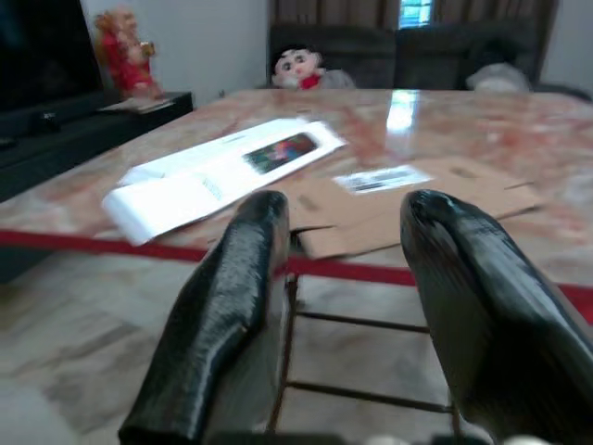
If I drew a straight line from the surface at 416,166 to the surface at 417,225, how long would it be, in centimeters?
Approximately 39.0 cm.
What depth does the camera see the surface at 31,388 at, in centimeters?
Approximately 99.4 cm.
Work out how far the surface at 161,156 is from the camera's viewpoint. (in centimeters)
Approximately 55.2 cm.
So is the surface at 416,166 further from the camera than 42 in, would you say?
No.
